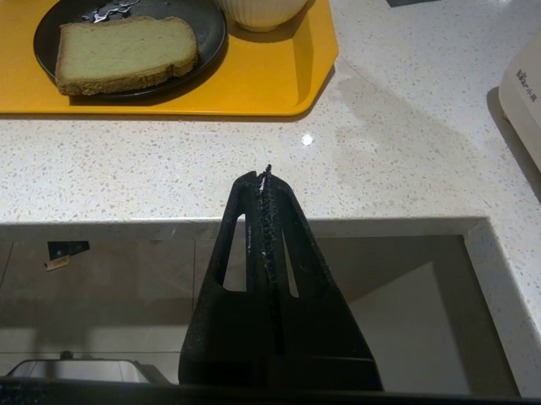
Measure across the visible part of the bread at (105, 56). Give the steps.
True size ≈ 13.6 cm
Edge pixels: (56, 61), (197, 48)
Size in the image = √((197 - 56)² + (61 - 48)²) = 142 px
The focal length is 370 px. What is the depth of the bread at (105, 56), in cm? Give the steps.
Distance from the camera = focal length · true size / size in the image = 370 · 13.6 / 142 = 35.4 cm
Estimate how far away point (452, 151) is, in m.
0.340
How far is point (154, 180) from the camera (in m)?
0.322
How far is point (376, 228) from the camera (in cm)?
32.2
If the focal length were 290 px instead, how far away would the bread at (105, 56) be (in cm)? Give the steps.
Distance from the camera = focal length · true size / size in the image = 290 · 13.6 / 142 = 27.8 cm
